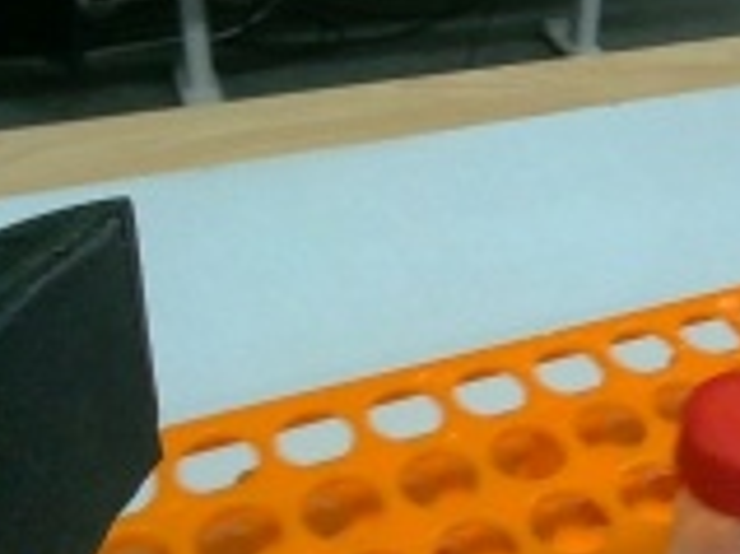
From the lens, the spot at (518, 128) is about 47.2 centimetres away.
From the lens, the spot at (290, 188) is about 43.0 centimetres away.
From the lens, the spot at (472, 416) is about 25.1 centimetres away.
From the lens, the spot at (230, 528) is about 23.3 centimetres away.
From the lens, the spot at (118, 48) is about 200.4 centimetres away.
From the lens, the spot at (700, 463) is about 14.2 centimetres away.
